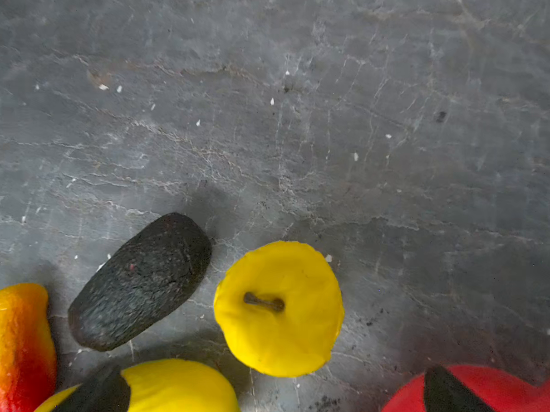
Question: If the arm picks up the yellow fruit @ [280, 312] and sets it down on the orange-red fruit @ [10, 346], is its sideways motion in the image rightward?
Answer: no

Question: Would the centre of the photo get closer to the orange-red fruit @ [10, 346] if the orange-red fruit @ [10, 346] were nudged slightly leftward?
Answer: no

